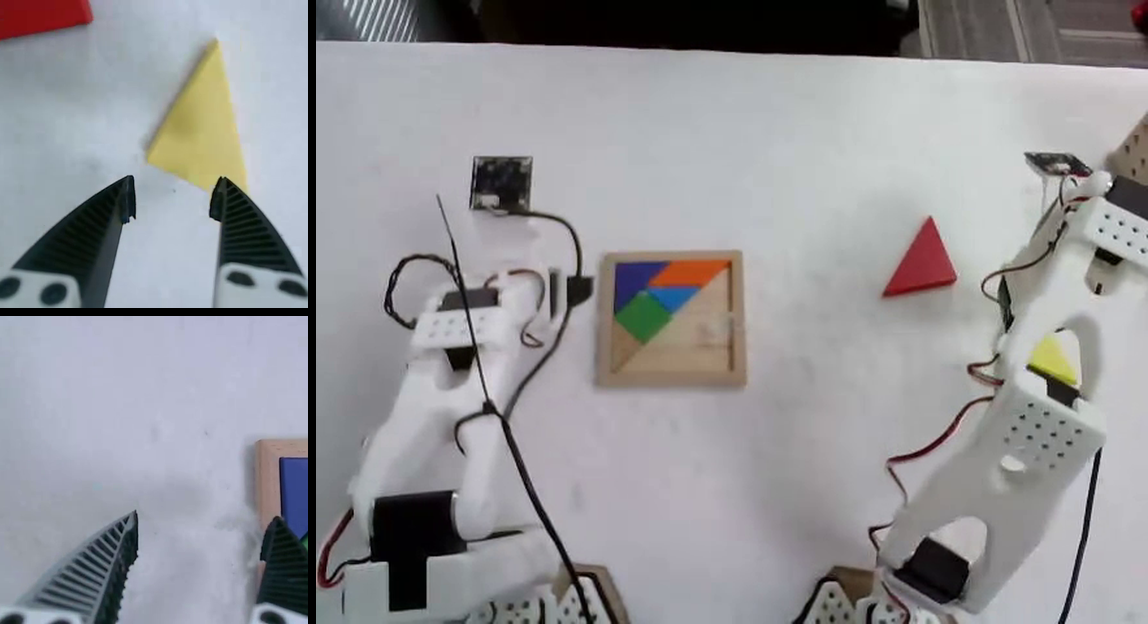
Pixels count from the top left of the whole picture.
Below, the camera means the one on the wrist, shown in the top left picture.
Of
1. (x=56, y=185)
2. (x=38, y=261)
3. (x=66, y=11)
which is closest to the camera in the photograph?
(x=38, y=261)

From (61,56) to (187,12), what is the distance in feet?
0.20

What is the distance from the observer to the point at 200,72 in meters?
0.14

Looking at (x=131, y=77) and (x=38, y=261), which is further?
(x=131, y=77)

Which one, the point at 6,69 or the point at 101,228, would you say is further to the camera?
the point at 6,69

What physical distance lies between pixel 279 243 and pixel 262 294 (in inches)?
0.95

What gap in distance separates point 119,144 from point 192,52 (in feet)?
0.20

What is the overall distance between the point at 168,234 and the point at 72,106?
9.9 centimetres

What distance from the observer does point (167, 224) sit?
7.16 inches

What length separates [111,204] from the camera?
112 mm

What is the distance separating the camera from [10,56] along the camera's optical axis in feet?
0.46

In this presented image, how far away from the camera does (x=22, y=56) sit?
0.14 metres

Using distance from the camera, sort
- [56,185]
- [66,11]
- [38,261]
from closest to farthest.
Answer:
1. [38,261]
2. [66,11]
3. [56,185]

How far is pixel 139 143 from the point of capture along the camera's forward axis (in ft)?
0.51

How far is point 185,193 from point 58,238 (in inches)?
3.62

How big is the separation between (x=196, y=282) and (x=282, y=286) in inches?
5.74

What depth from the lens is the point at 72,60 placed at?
137 millimetres

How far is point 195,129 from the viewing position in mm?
151

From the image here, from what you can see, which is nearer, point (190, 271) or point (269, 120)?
point (269, 120)

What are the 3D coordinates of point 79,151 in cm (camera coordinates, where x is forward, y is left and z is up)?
(16.1, 4.2, 0.1)

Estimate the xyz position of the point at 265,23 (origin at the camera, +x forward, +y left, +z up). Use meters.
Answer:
(0.125, -0.048, 0.056)

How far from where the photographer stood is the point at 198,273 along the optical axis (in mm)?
202

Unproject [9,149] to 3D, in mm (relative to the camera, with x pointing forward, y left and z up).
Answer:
(165, 82, 2)
